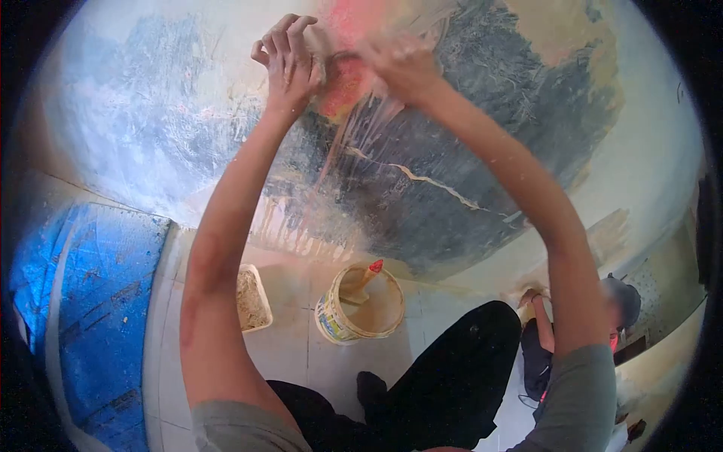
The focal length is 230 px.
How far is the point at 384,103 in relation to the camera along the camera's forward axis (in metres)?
0.316

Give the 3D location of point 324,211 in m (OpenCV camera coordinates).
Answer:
(-0.078, -0.044, 0.524)

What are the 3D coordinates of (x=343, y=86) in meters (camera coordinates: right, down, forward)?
(-0.023, -0.214, 0.296)

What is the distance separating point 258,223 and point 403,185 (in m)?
0.366

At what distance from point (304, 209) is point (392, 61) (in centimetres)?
37.5

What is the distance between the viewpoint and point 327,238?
0.609m

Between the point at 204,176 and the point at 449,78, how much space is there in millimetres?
503

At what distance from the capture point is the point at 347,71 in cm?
27.5

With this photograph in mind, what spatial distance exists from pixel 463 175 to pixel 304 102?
0.335m

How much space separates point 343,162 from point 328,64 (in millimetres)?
185

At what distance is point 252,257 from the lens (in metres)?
0.674

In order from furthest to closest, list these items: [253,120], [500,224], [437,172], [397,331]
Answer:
[397,331], [500,224], [437,172], [253,120]

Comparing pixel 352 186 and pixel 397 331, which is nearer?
pixel 352 186

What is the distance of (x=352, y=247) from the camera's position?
64.5 centimetres

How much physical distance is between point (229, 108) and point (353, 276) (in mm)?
482

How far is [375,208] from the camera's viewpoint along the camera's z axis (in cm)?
51.5

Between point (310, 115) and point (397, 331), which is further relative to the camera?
point (397, 331)

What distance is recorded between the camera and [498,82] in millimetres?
262

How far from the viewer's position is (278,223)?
21.91 inches

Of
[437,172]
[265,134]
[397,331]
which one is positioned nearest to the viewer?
[265,134]

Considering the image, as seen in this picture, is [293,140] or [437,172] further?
[437,172]

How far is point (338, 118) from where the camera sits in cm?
34.0

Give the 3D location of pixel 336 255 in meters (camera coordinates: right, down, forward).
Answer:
(-0.066, 0.073, 0.687)
